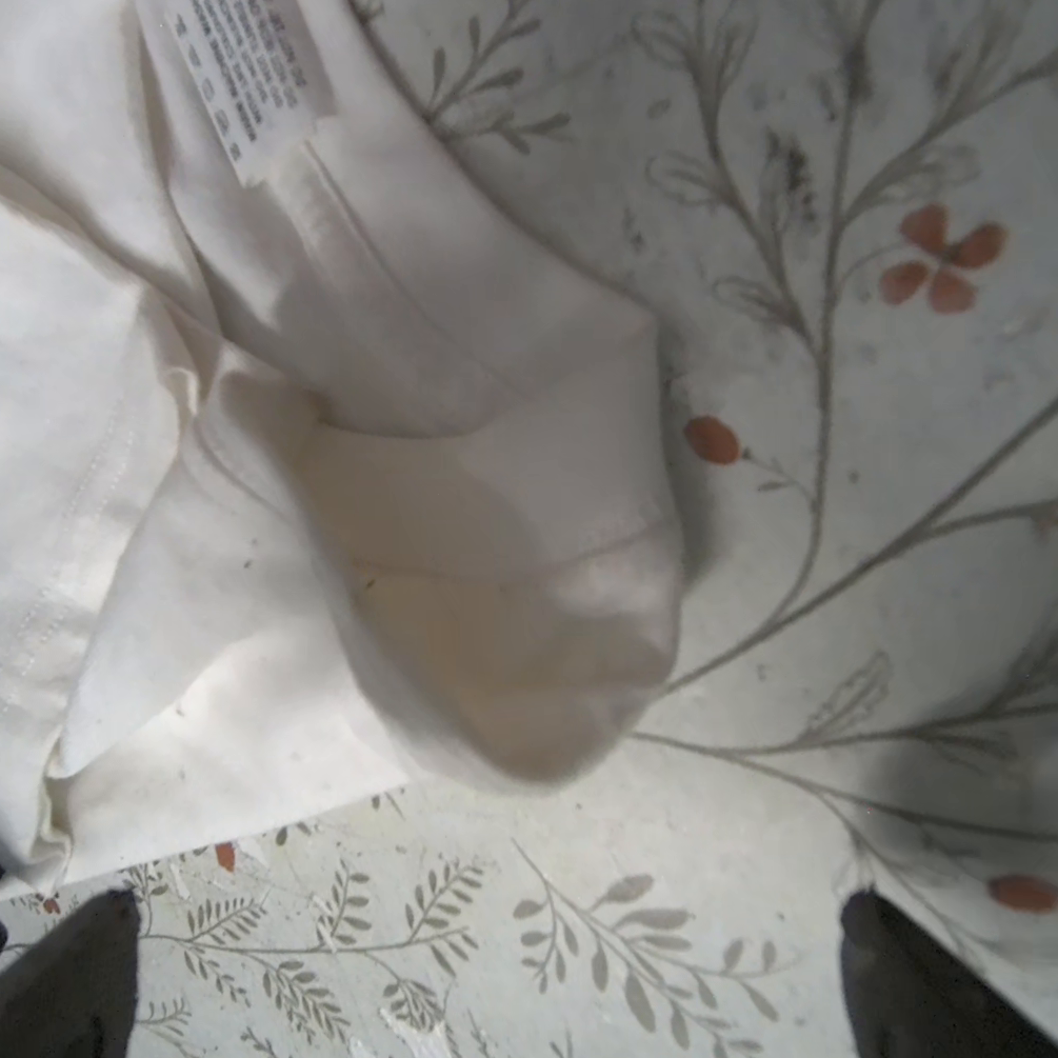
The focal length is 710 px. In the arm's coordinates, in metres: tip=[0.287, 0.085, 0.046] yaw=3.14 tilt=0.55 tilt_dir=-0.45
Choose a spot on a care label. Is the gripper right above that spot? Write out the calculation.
Care label: at (240, 79)
Where the gripper would land: (585, 785)
Offset right in the image: about -0.060 m
Offset up in the image: about 0.112 m
Image right, in the arm's axes = (cos(yaw), sin(yaw)) = (cos(3.14), sin(3.14)) = (-1.000, 0.002)
Image up, in the arm's axes = (-sin(yaw), cos(yaw)) = (-0.002, -1.000)
Move = offset right * image right + offset up * image up = -0.060 * (-1.000, 0.002) + 0.112 * (-0.002, -1.000) = (0.060, -0.112) m
Goal = tip + move = (0.287, 0.085) + (0.060, -0.112) = (0.347, -0.027) m
Length of the move = sqrt(0.060^2 + (-0.112)^2) = 0.127 m
Lined up (within 0.02 m)? 0.127 >= 0.02, so no
